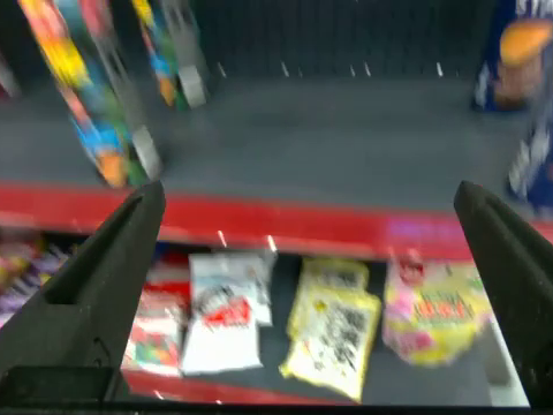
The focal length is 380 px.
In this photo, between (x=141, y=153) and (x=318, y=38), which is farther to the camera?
(x=318, y=38)

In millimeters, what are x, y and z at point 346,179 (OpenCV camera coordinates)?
(68, -27, 365)

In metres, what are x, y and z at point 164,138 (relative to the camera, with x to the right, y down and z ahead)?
(-0.133, -0.081, 0.447)

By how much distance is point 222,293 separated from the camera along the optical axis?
723 mm

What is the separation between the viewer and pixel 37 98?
1.914ft

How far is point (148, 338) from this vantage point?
0.705 meters

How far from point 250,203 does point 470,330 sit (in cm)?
46.9

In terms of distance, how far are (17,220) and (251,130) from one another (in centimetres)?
28.3

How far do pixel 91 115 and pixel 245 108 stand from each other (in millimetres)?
226

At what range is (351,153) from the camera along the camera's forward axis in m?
0.400

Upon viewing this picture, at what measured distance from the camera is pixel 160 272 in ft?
2.661

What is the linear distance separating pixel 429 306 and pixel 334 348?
0.181 m

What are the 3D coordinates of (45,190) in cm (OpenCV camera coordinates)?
(-24.6, -1.8, 40.1)

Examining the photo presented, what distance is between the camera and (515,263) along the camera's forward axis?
0.093 m

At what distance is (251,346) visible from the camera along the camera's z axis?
0.672 meters

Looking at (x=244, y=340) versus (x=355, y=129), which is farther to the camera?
(x=244, y=340)

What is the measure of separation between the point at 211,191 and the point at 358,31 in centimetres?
33.0

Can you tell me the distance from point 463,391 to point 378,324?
0.558 ft

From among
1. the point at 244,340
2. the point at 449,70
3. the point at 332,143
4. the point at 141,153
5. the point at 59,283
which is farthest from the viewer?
the point at 244,340

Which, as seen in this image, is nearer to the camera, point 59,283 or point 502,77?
point 59,283

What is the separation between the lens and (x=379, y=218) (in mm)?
327

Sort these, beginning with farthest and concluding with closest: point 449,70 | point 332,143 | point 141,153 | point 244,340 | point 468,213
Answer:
point 244,340
point 449,70
point 332,143
point 141,153
point 468,213

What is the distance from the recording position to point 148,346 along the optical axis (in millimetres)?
697
